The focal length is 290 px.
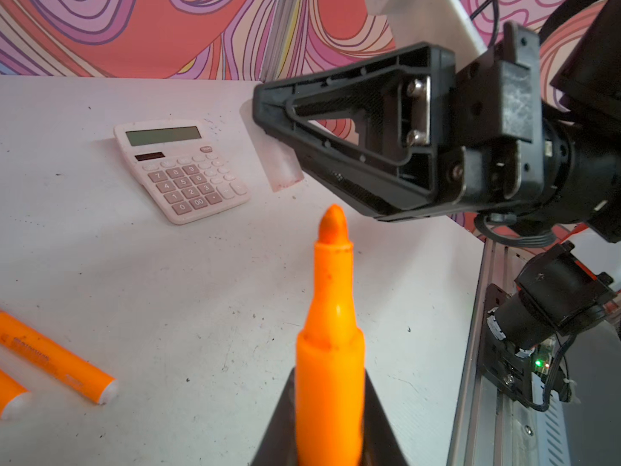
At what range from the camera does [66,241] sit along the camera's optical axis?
0.281 metres

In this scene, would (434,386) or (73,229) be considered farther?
(434,386)

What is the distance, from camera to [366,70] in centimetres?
12.1

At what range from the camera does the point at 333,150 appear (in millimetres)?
120

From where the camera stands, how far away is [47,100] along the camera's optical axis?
16.14 inches

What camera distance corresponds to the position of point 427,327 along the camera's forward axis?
377 millimetres

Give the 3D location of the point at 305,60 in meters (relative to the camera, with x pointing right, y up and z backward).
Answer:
(-0.011, 0.443, -0.774)

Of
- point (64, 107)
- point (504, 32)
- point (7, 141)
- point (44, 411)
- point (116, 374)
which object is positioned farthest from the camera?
point (64, 107)

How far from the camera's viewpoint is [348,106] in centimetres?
14.1

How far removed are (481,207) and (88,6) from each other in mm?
646

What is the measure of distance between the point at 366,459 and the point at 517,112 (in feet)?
0.389

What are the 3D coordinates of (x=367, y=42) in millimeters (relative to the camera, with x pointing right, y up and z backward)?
(139, 428, -667)

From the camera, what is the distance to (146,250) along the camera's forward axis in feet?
1.003

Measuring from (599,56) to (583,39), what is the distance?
16 millimetres

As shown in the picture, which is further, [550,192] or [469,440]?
[469,440]

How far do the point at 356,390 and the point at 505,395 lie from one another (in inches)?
15.41

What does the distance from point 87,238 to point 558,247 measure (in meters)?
0.516

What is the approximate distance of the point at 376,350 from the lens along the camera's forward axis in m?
0.323

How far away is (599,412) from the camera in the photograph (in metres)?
0.382

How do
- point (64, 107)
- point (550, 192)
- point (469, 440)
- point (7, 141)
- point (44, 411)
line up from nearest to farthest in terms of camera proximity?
point (550, 192), point (44, 411), point (469, 440), point (7, 141), point (64, 107)

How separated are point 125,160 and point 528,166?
0.400 meters

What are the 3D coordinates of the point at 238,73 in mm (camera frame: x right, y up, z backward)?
(-190, 400, -766)

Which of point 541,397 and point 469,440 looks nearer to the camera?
point 469,440
